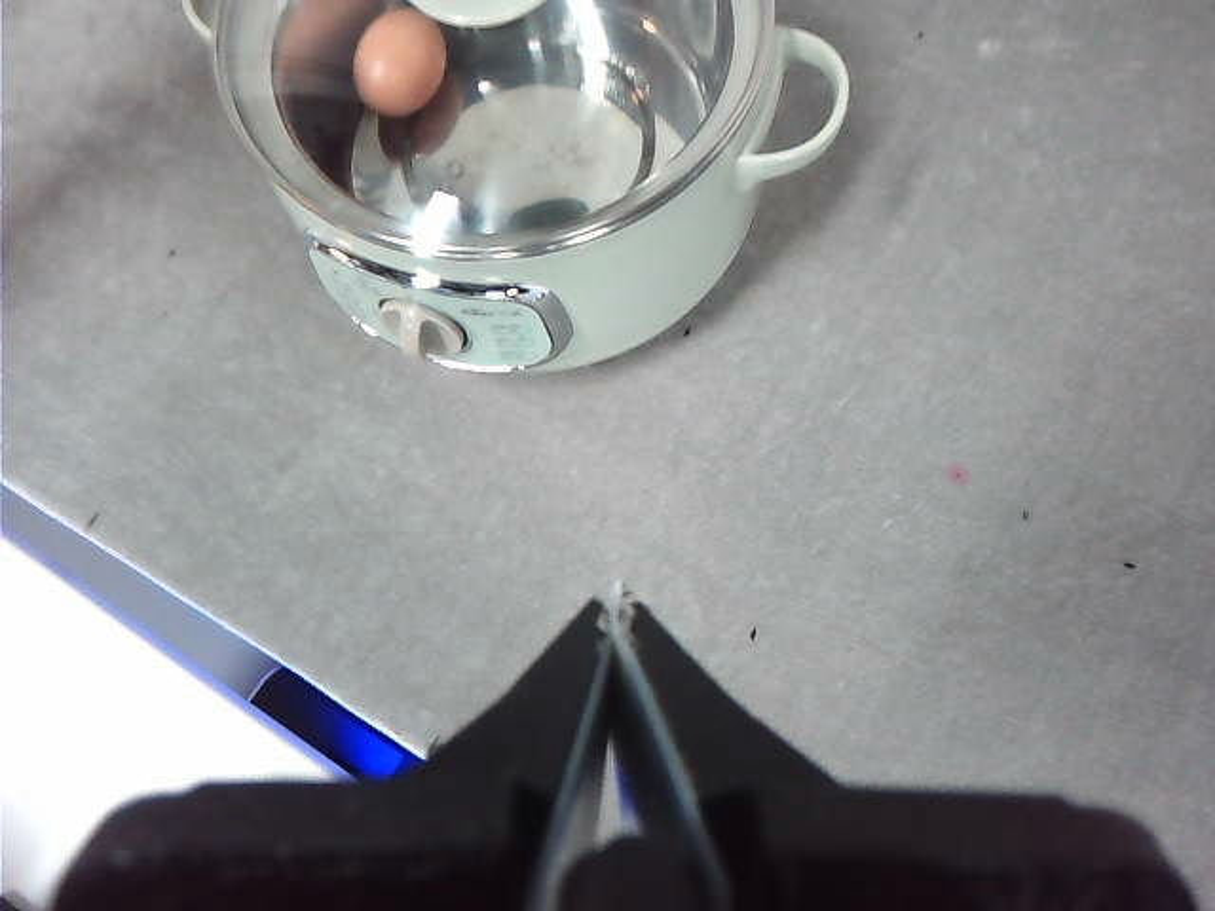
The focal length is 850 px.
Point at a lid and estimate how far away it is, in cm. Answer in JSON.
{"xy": [572, 114], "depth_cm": 47.2}
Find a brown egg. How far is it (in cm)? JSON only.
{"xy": [403, 48], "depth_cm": 42.1}
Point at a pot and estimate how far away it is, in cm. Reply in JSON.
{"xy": [659, 105], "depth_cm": 44.8}
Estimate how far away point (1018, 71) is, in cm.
49.9
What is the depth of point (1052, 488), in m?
0.429
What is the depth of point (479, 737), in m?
0.087
